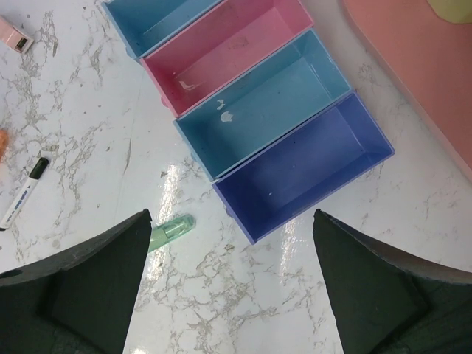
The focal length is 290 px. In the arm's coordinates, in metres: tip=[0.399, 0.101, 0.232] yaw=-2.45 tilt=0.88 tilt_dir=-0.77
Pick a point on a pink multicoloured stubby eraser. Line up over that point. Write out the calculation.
Pink multicoloured stubby eraser: pixel (20, 42)
Going straight down, the gripper lands at: (254, 195)
Gap right in the image ≈ -0.308 m
Gap up in the image ≈ 0.203 m
Image right, in the arm's axes = (cos(yaw), sin(yaw)) = (cos(-2.45), sin(-2.45)) = (-0.770, -0.638)
Image up, in the arm's axes = (-sin(yaw), cos(yaw)) = (0.638, -0.770)
Move = gap right · image right + gap up · image up = -0.308 · (-0.770, -0.638) + 0.203 · (0.638, -0.770) = (0.367, 0.040) m
New position = tip + move = (0.399, 0.101) + (0.367, 0.040) = (0.766, 0.141) m
Length of the move = √(0.367² + 0.040²) = 0.369 m
Already lined up (within 0.02 m)? 0.369 ≥ 0.02, so no
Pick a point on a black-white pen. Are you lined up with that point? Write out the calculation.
Black-white pen: pixel (35, 175)
Going straight down, the gripper lands at: (254, 195)
Gap right in the image ≈ -0.301 m
Gap up in the image ≈ 0.027 m
Image right, in the arm's axes = (cos(yaw), sin(yaw)) = (cos(-2.45), sin(-2.45)) = (-0.770, -0.638)
Image up, in the arm's axes = (-sin(yaw), cos(yaw)) = (0.638, -0.770)
Move = gap right · image right + gap up · image up = -0.301 · (-0.770, -0.638) + 0.027 · (0.638, -0.770) = (0.249, 0.171) m
New position = tip + move = (0.399, 0.101) + (0.249, 0.171) = (0.648, 0.272) m
Length of the move = √(0.249² + 0.171²) = 0.302 m
Lined up (within 0.02 m)? 0.302 ≥ 0.02, so no
